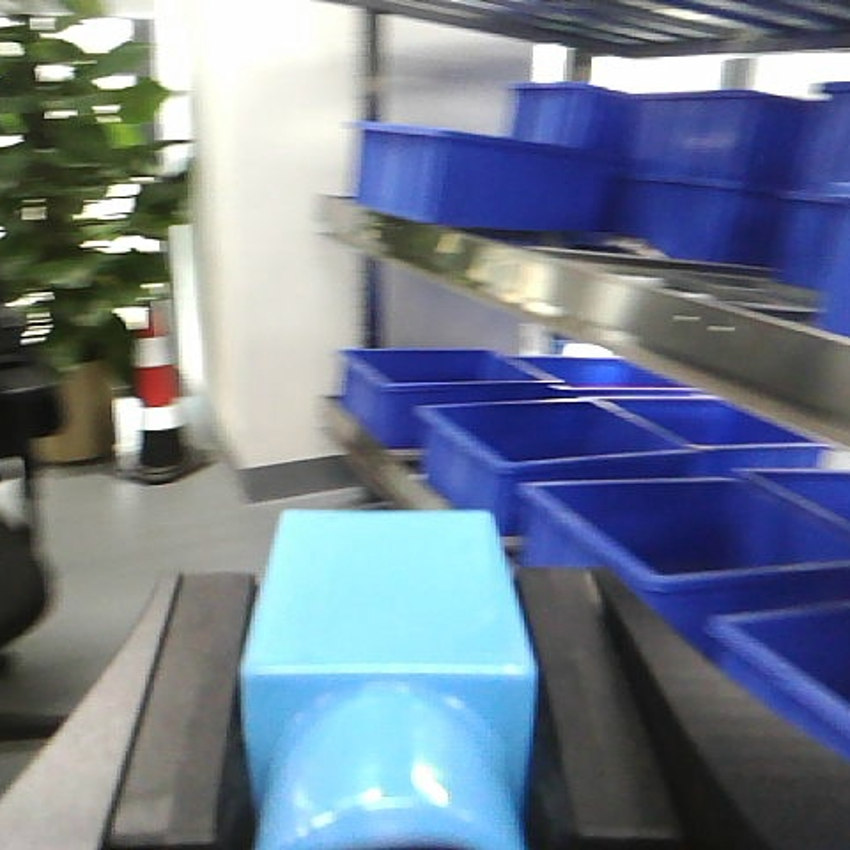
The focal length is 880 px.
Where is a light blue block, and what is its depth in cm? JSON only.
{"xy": [392, 645], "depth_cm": 9.0}
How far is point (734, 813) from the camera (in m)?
0.07
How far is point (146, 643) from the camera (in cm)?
9.6
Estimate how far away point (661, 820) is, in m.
0.07
